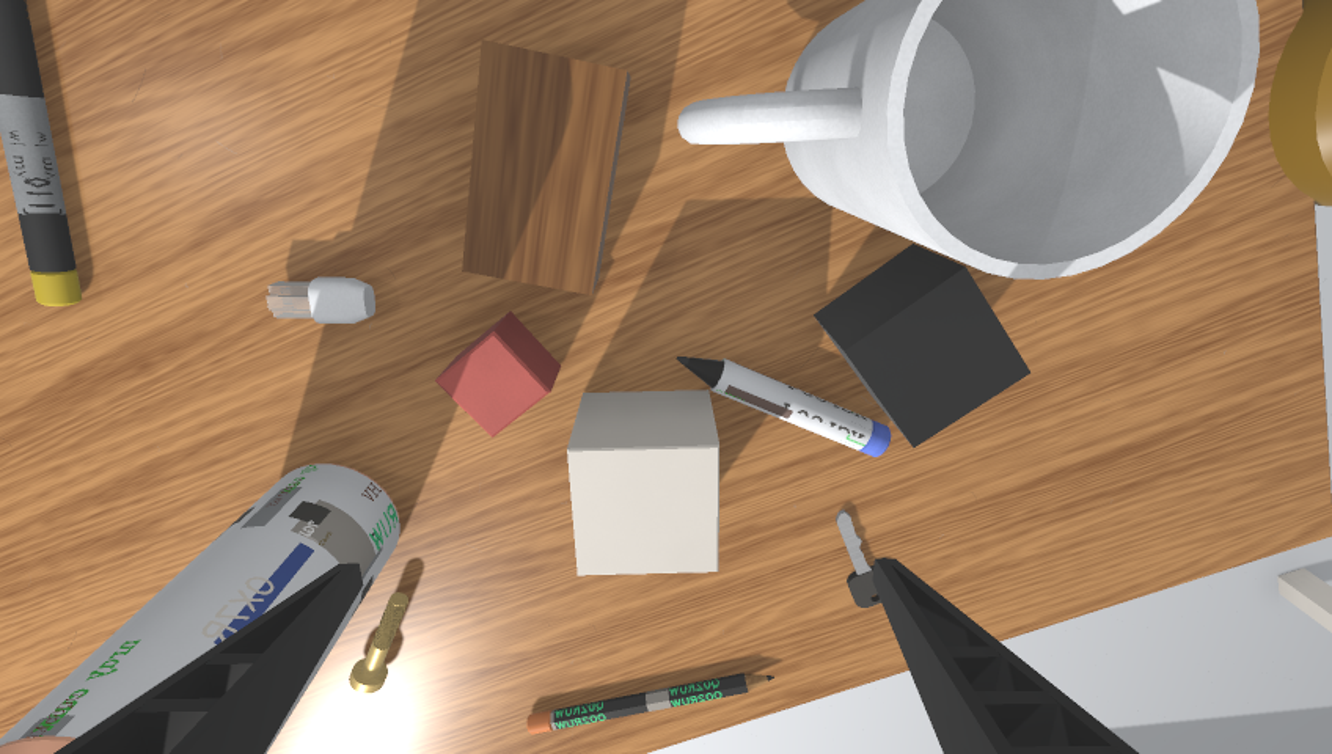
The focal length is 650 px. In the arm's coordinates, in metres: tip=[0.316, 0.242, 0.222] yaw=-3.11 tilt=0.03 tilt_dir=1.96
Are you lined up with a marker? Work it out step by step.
Marker: pixel (790, 404)
Spot straight below the gripper: (637, 352)
Offset right in the image ≈ 0.057 m
Offset up in the image ≈ -0.017 m
Image right, in the arm's axes = (cos(yaw), sin(yaw)) = (cos(-3.11), sin(-3.11)) = (-1.000, -0.032)
Image up, in the arm's axes = (-sin(yaw), cos(yaw)) = (0.032, -1.000)
Move = offset right · image right + offset up · image up = 0.057 · (-1.000, -0.032) + (-0.017) · (0.032, -1.000) = (-0.058, 0.015) m
Goal = tip + move = (0.316, 0.242) + (-0.058, 0.015) = (0.258, 0.257) m
Length of the move = √((-0.058)² + 0.015²) = 0.060 m
Lined up (within 0.02 m)? 0.060 ≥ 0.02, so no
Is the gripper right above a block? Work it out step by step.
Block: pixel (644, 483)
Spot straight below the gripper: (637, 352)
Offset right in the image ≈ 0.004 m
Offset up in the image ≈ -0.028 m
Image right, in the arm's axes = (cos(yaw), sin(yaw)) = (cos(-3.11), sin(-3.11)) = (-1.000, -0.032)
Image up, in the arm's axes = (-sin(yaw), cos(yaw)) = (0.032, -1.000)
Move = offset right · image right + offset up · image up = 0.004 · (-1.000, -0.032) + (-0.028) · (0.032, -1.000) = (-0.005, 0.028) m
Goal = tip + move = (0.316, 0.242) + (-0.005, 0.028) = (0.311, 0.270) m
Length of the move = √((-0.005)² + 0.028²) = 0.028 m
Lined up (within 0.02 m)? 0.028 ≥ 0.02, so no
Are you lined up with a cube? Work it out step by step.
Cube: pixel (500, 374)
Spot straight below the gripper: (637, 352)
Offset right in the image ≈ -0.045 m
Offset up in the image ≈ 0.002 m
Image right, in the arm's axes = (cos(yaw), sin(yaw)) = (cos(-3.11), sin(-3.11)) = (-1.000, -0.032)
Image up, in the arm's axes = (-sin(yaw), cos(yaw)) = (0.032, -1.000)
Move = offset right · image right + offset up · image up = -0.045 · (-1.000, -0.032) + 0.002 · (0.032, -1.000) = (0.045, -0.001) m
Goal = tip + move = (0.316, 0.242) + (0.045, -0.001) = (0.361, 0.241) m
Length of the move = √(0.045² + (-0.001)²) = 0.045 m
Lined up (within 0.02 m)? 0.045 ≥ 0.02, so no
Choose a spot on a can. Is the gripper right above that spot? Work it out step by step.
Can: pixel (225, 596)
Spot straight below the gripper: (637, 352)
Offset right in the image ≈ -0.116 m
Offset up in the image ≈ -0.044 m
Image right, in the arm's axes = (cos(yaw), sin(yaw)) = (cos(-3.11), sin(-3.11)) = (-1.000, -0.032)
Image up, in the arm's axes = (-sin(yaw), cos(yaw)) = (0.032, -1.000)
Move = offset right · image right + offset up · image up = -0.116 · (-1.000, -0.032) + (-0.044) · (0.032, -1.000) = (0.115, 0.048) m
Goal = tip + move = (0.316, 0.242) + (0.115, 0.048) = (0.431, 0.290) m
Length of the move = √(0.115² + 0.048²) = 0.125 m
Lined up (within 0.02 m)? 0.125 ≥ 0.02, so no
